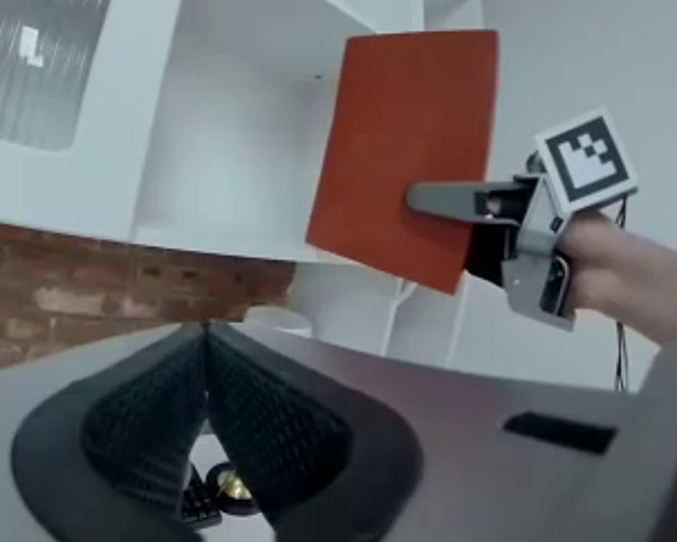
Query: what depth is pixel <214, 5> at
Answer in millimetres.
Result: 334 mm.
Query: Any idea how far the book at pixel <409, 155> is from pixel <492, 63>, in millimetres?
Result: Around 119 mm, point to point.
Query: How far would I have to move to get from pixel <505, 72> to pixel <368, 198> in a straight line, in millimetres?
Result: 921 mm or so.
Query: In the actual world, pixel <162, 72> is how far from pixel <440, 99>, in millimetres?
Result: I'd say 263 mm.
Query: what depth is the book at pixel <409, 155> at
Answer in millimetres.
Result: 340 mm from the camera.
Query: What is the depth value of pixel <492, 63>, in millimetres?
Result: Close to 291 mm.
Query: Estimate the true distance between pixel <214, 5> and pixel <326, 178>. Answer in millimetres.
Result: approx 281 mm
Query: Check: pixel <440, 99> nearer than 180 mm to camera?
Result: no
